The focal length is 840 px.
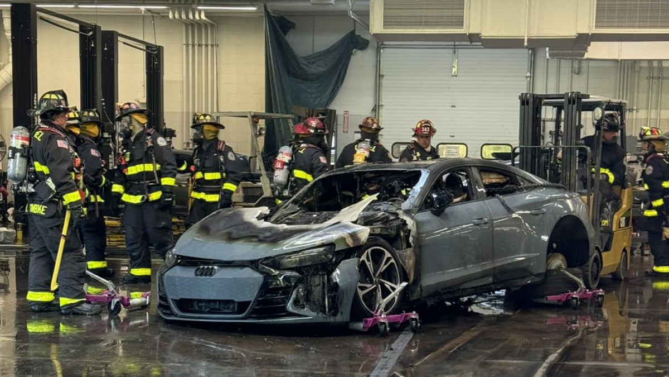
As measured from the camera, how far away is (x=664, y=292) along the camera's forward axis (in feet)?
31.3

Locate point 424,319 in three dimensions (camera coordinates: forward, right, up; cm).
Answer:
(761, 81, -119)

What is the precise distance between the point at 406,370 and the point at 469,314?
7.78ft

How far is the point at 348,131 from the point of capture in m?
20.0

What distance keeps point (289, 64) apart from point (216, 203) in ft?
31.6

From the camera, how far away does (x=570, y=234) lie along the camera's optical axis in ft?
28.8

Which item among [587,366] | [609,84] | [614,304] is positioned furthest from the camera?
[609,84]

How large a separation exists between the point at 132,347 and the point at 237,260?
1.04 m

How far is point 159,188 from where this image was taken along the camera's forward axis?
9.36 m

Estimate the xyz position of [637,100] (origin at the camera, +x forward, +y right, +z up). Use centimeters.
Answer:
(1923, 693, 200)

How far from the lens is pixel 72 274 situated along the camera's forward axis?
301 inches

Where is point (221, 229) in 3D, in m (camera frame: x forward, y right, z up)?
(7.04, -0.94, -0.35)

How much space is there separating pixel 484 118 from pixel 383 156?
883 cm

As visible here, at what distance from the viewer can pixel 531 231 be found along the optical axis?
805cm

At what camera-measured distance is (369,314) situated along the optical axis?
6.71 metres

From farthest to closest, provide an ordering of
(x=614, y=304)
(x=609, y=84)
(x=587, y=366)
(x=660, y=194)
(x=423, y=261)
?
1. (x=609, y=84)
2. (x=660, y=194)
3. (x=614, y=304)
4. (x=423, y=261)
5. (x=587, y=366)

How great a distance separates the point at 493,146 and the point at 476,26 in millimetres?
6317

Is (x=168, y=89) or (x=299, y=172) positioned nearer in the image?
(x=299, y=172)

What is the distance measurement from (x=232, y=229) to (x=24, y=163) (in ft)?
7.07

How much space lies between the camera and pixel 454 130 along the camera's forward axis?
19891mm

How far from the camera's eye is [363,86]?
20.1 metres

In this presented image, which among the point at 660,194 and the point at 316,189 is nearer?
the point at 316,189
